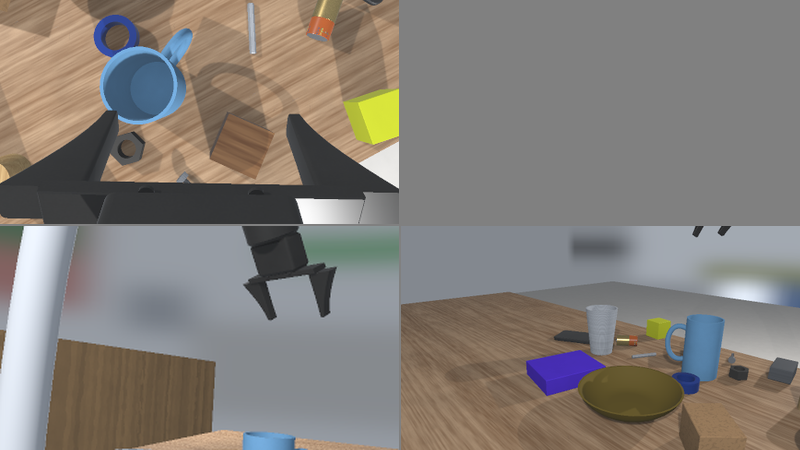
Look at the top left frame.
distance gripper fingertips→the nut? Round it.
Around 27 centimeters.
The cube at (241, 145) — how much sideways and how much up or down to line up? Round it.
4 centimeters right and 13 centimeters down.
Fingertips: closer than 20 centimeters to the driver bit?
No.
how much further does the gripper need to advance to be level with the mug at (146, 81)
Round it.
Around 24 centimeters.
Would the block at (379, 115) remain out ahead of the end effector after it moves 13 centimeters forward?
Yes.
left shift needed to align gripper with the battery?
No.
